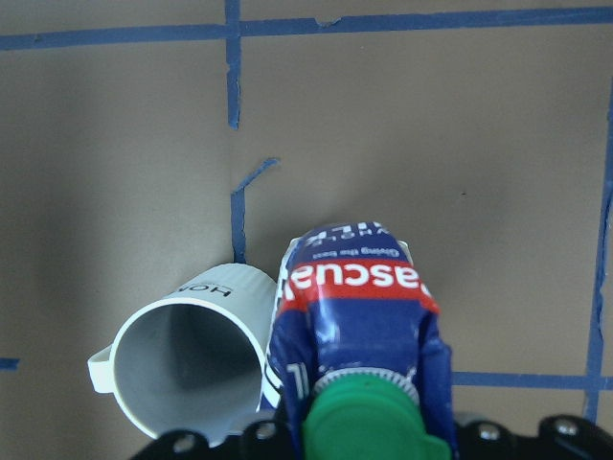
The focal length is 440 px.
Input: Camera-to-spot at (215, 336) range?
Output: 0.316 m
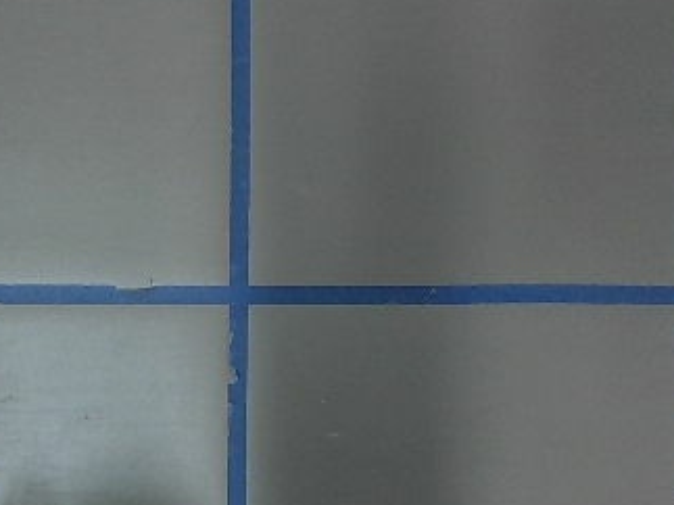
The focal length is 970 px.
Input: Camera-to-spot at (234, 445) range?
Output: 0.507 m
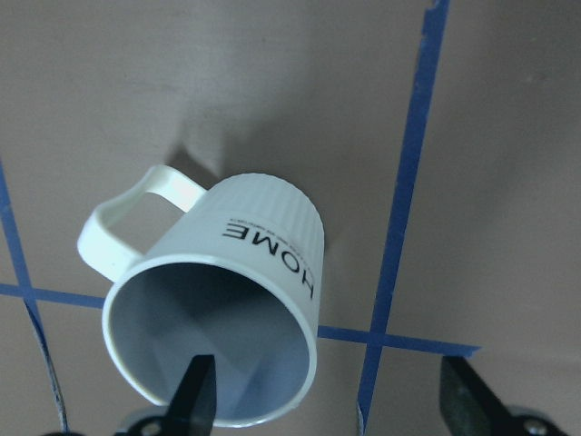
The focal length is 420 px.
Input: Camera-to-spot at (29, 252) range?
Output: 0.259 m
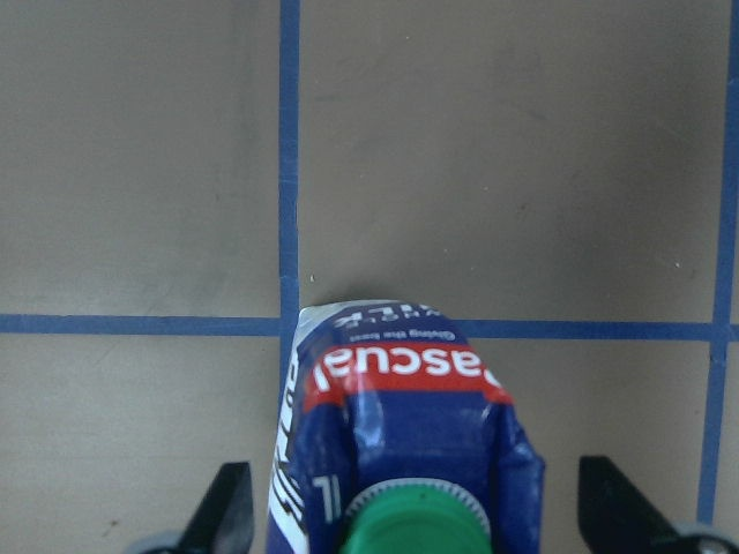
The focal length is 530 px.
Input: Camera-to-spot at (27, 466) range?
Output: 0.285 m
